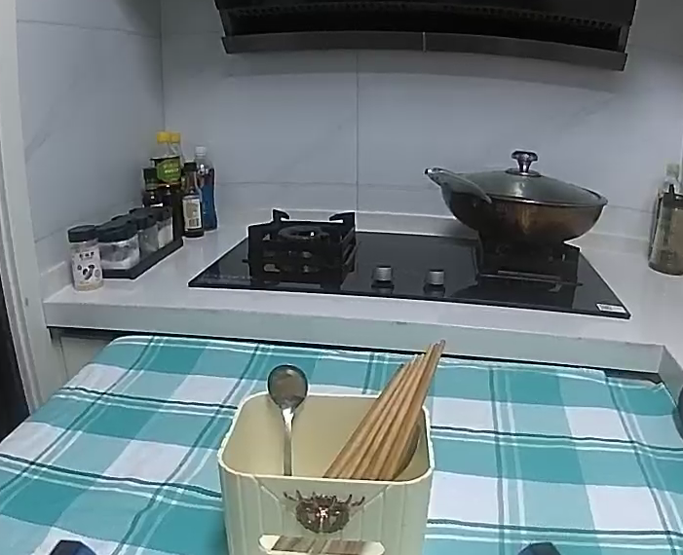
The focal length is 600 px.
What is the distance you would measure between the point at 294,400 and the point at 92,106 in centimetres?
87.0

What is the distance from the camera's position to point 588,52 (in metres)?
1.16

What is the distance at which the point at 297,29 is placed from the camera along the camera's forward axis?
4.021 feet

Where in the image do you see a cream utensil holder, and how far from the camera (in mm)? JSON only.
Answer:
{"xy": [325, 522], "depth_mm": 409}

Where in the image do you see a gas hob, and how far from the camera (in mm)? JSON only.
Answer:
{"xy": [404, 271], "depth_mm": 1099}

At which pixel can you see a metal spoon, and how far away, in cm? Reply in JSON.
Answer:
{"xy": [284, 403], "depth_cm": 51.2}

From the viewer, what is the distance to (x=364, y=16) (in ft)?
3.92

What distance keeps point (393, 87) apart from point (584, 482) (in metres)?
1.00

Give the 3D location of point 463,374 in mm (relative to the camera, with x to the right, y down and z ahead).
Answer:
(172, 133, 823)

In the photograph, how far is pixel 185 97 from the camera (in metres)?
1.41

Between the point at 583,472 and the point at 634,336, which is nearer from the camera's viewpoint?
the point at 583,472

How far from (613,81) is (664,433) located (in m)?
0.89

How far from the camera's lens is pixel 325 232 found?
1171 millimetres

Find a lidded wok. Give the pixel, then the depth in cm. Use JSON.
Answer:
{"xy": [523, 203], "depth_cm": 96.2}

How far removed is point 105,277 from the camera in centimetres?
106.4

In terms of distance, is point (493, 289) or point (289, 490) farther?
point (493, 289)

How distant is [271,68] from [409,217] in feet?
1.58

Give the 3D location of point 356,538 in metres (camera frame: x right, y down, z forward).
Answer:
(0.012, 0.192, 0.414)

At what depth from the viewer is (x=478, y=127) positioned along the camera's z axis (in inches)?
52.24

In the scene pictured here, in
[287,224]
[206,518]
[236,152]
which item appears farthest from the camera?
[236,152]

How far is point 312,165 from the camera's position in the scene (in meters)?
1.42
